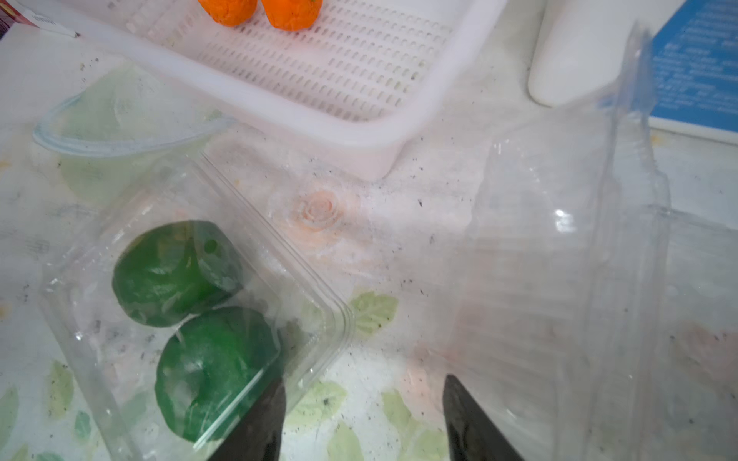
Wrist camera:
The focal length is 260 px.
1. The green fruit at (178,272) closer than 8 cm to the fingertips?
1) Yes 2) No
2) No
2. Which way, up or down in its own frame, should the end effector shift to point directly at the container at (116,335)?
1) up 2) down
2) down
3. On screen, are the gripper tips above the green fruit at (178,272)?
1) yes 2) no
2) no
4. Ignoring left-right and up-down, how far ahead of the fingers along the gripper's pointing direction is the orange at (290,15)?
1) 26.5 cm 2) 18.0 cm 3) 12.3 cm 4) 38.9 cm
1) 26.5 cm
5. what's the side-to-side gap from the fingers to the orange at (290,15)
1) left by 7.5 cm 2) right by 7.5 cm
1) left by 7.5 cm
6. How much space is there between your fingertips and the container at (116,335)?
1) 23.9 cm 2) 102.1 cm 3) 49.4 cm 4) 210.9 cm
1) 23.9 cm
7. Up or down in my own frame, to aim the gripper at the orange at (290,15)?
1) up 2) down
1) up
